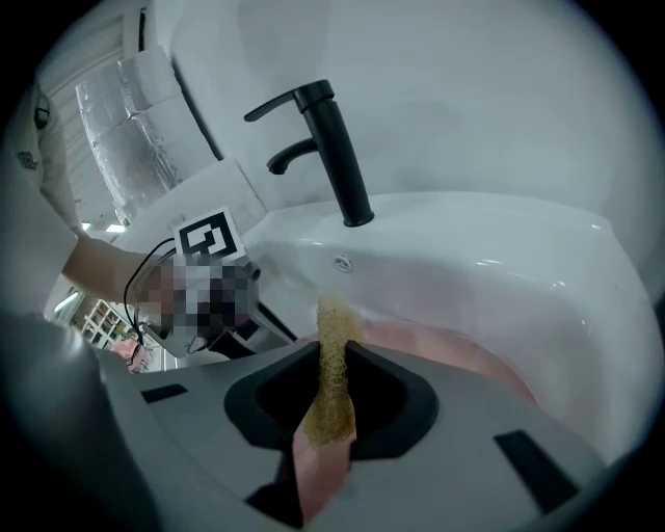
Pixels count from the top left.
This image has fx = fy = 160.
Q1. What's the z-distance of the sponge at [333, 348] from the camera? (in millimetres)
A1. 99

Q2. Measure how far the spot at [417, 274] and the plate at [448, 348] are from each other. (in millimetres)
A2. 104

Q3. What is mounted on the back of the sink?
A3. a black faucet

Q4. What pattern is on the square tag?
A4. black-and-white blocky marker pattern

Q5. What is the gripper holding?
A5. The gripper is holding a yellow sponge.

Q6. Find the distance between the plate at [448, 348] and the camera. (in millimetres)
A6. 148

